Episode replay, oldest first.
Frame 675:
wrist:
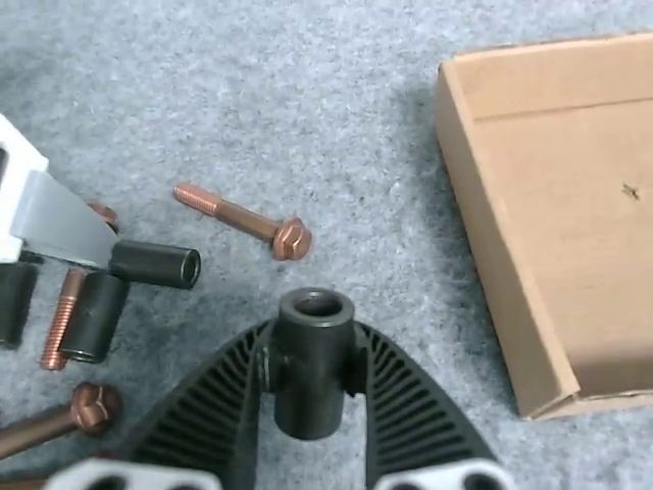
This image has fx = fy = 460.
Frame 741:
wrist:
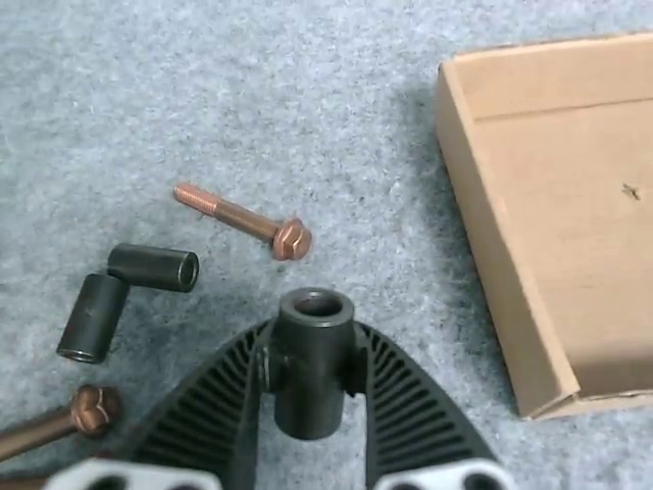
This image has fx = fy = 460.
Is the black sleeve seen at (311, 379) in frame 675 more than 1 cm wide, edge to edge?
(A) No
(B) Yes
(B) Yes
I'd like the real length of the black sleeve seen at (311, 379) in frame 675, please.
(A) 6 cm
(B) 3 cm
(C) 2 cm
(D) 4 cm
(D) 4 cm
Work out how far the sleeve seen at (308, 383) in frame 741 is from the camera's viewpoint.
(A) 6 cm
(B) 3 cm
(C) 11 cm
(C) 11 cm
